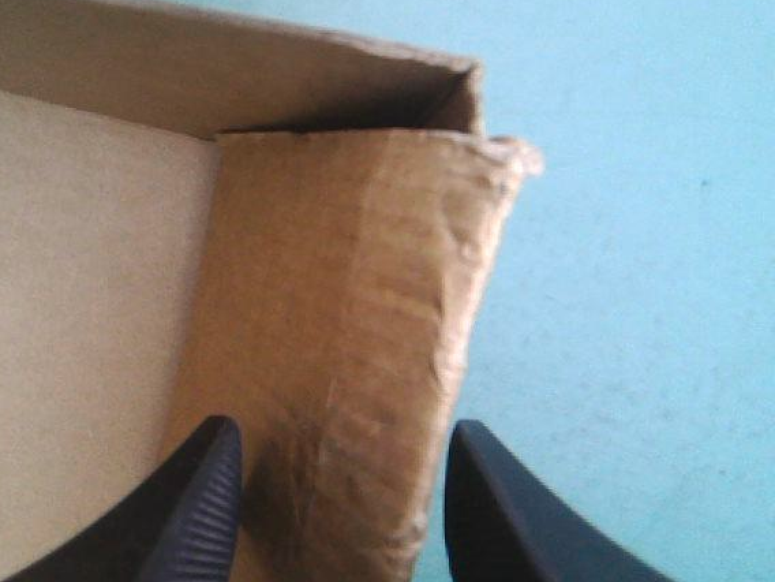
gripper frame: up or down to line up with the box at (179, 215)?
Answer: up
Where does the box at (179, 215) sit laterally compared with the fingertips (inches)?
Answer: left by 1.8
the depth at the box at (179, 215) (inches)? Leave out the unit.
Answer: 7.3
